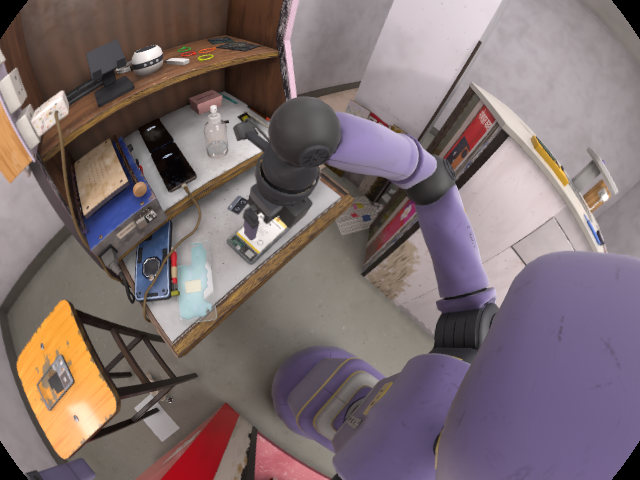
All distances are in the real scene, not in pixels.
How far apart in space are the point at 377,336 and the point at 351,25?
2.61m

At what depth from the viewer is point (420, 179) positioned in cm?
27.2

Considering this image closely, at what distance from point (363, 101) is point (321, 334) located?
1.26 m

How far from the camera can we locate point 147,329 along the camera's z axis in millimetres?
825

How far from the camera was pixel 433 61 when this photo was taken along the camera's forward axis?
71.7 cm

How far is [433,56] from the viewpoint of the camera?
69.9 centimetres

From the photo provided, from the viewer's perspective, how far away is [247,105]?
1.944 feet

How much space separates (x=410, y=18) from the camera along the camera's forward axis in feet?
2.04

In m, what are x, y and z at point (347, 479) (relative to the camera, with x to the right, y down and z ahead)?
(0.026, 0.223, 0.126)

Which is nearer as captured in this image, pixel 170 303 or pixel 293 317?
pixel 170 303

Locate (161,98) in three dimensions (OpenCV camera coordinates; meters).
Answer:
(-0.458, -0.409, 0.455)

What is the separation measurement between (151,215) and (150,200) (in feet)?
0.08

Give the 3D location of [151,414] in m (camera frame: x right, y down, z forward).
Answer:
(-0.722, 0.748, 0.575)

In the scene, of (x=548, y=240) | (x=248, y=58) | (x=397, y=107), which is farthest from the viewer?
(x=397, y=107)

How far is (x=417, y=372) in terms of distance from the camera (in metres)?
0.21

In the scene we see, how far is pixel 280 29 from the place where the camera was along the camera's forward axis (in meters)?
0.35

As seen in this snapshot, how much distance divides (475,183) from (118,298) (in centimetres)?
160.8

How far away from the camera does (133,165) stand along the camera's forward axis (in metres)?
0.32

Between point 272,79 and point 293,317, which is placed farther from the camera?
point 293,317

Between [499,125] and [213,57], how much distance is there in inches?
27.37

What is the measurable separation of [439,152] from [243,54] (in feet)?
2.40

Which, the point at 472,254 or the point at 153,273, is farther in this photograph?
the point at 153,273

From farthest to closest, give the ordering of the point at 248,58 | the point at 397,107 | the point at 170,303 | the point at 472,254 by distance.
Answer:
the point at 397,107
the point at 248,58
the point at 170,303
the point at 472,254
